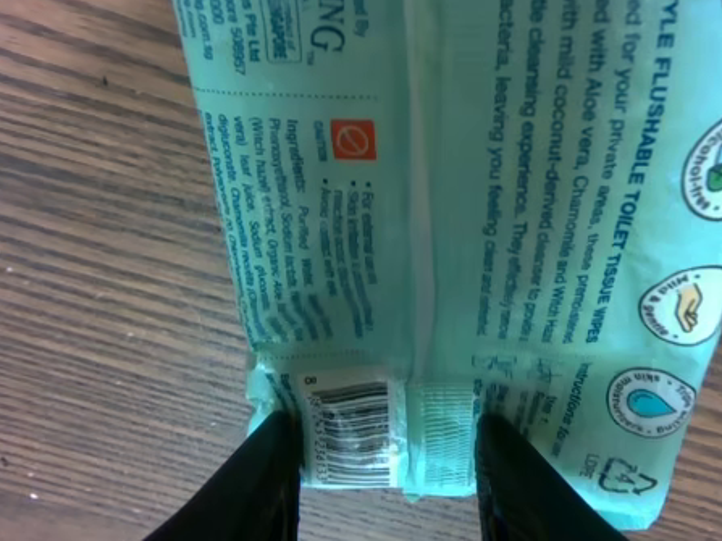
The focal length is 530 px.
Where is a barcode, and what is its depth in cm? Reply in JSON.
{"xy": [351, 409], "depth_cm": 8.9}
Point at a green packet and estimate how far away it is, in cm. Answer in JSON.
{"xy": [488, 121], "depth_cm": 6.6}
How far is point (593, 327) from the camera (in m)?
0.08
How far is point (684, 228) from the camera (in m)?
0.07
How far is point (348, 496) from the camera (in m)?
0.12
